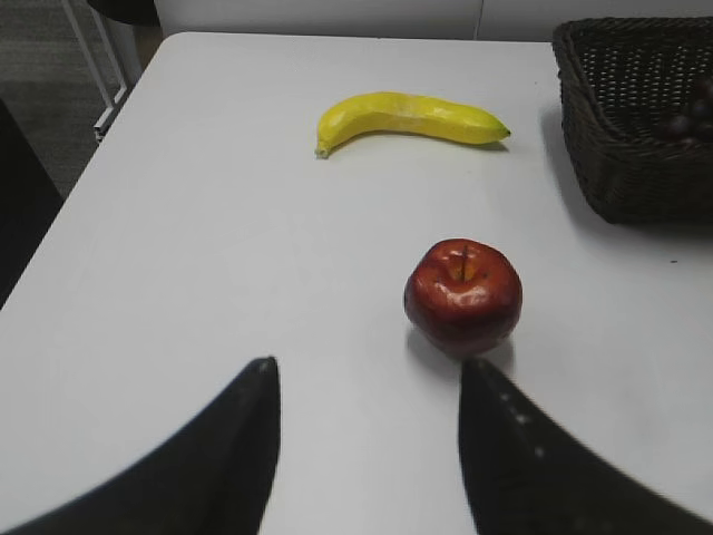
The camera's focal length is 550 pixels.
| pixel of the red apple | [461, 295] |
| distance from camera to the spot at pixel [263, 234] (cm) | 44 |
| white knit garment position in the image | white knit garment not visible |
